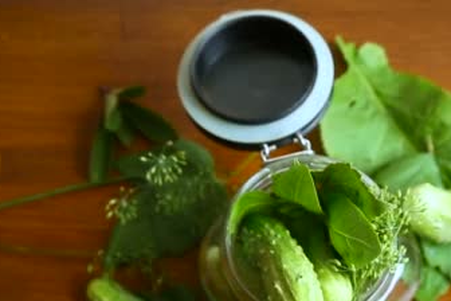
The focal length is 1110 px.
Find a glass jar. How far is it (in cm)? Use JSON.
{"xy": [269, 114], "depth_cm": 74.3}
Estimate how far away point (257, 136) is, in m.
0.739
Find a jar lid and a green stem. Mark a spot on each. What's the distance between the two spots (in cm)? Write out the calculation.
Jar lid: at (257, 78), depth ≈ 77.7 cm
Green stem: at (10, 204), depth ≈ 83.2 cm
Gap in the image plane ≈ 20.8 cm
Depth gap = 83.2 - 77.7 = 5.5 cm
Straight-line distance = √(gap in the image plane² + depth gap²) = √(20.8² + 5.5²) = 21.5 cm
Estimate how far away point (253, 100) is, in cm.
77.2
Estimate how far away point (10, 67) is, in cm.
86.4
